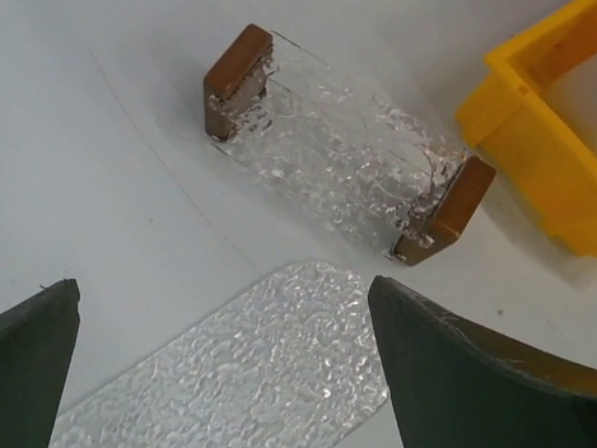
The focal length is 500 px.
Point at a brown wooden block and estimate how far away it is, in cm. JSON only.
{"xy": [460, 204], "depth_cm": 30.6}
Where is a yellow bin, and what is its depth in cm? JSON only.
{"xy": [583, 204], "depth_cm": 33.4}
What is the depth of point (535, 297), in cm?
36.7
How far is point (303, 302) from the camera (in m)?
0.360
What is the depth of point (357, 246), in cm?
37.5
